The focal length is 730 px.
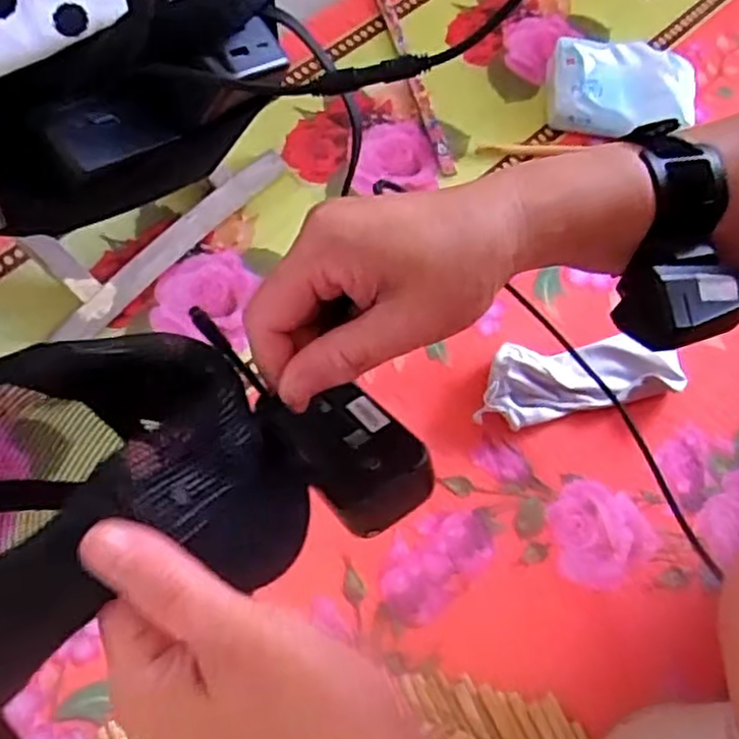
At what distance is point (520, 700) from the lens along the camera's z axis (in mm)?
527

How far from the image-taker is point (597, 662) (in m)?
0.55

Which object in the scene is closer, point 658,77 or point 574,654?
point 574,654

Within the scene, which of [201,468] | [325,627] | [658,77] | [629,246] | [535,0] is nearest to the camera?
[201,468]

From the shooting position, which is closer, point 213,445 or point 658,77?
point 213,445

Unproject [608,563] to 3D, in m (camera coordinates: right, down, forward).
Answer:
(0.190, 0.154, 0.574)

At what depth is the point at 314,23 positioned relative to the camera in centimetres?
78.6

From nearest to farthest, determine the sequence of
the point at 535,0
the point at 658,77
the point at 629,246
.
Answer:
the point at 629,246, the point at 658,77, the point at 535,0

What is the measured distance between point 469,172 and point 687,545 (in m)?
0.40

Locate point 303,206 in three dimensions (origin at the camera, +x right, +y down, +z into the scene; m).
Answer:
(-0.063, -0.158, 0.700)

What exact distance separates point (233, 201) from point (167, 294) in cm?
11.1

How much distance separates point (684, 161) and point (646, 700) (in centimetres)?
40.9

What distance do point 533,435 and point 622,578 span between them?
131mm

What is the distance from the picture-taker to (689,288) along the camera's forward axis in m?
0.31

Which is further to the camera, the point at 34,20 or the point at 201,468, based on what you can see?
the point at 34,20

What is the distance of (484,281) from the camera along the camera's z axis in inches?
11.11

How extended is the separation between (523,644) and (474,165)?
44.3cm

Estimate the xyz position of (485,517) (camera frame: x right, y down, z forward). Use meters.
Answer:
(0.093, 0.119, 0.583)

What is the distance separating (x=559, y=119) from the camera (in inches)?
28.36

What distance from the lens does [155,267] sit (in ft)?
2.11

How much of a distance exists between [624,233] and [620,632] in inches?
14.38

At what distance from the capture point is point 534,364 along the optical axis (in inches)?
23.85

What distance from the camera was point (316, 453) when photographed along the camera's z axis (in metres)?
0.32
